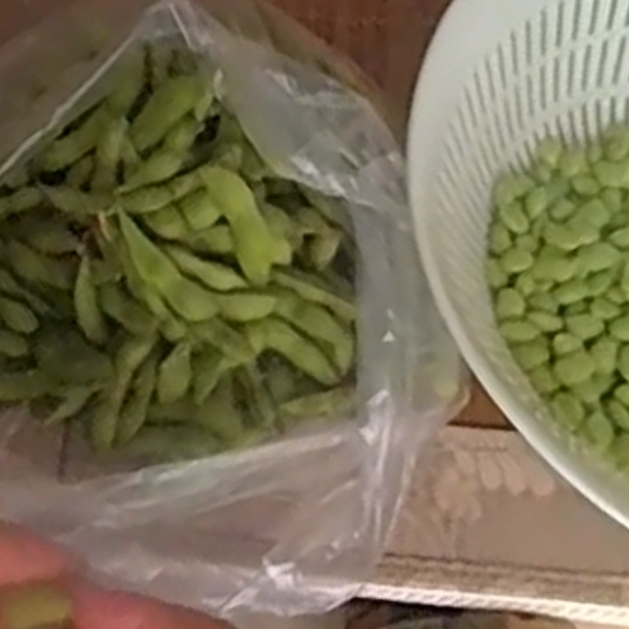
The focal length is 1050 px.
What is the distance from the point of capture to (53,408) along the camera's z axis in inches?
16.45

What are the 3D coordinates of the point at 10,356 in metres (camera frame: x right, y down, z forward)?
(-0.127, 0.018, 0.425)

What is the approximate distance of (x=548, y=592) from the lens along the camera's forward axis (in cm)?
43.1

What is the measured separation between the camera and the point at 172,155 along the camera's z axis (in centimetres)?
41.6

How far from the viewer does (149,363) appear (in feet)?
1.373

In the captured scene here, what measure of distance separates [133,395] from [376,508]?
0.343ft

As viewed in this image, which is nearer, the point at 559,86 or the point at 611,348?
the point at 611,348

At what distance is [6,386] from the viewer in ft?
1.384

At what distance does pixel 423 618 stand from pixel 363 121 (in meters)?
0.211

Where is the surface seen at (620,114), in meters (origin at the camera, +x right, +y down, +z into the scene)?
(0.137, -0.092, 0.510)

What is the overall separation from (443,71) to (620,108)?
123mm

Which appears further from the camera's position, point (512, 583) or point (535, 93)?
point (535, 93)

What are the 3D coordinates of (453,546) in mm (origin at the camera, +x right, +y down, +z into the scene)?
(53, 93, 438)

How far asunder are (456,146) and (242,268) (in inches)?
3.94

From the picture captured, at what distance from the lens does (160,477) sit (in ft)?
1.279

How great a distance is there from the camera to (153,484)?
0.389 meters

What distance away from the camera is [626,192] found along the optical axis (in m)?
0.494

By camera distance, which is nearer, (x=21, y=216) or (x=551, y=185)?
(x=21, y=216)

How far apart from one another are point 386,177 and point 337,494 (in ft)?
0.403

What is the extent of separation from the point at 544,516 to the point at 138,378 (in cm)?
17.3

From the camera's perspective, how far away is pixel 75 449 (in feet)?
1.386
